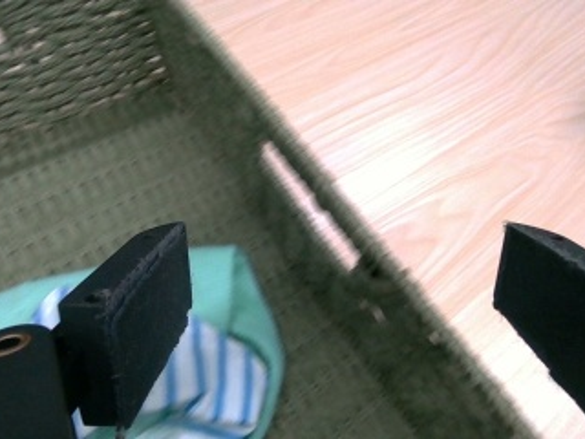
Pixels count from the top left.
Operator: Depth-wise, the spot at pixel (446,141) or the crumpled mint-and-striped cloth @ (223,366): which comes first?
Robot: I'd say the crumpled mint-and-striped cloth @ (223,366).
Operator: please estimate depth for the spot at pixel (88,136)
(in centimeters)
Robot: It's 30.1 centimetres away.
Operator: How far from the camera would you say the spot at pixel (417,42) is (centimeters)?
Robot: Approximately 38.9 centimetres.
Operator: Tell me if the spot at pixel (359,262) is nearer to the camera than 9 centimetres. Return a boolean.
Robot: False
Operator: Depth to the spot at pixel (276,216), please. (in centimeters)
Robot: About 24.6 centimetres.
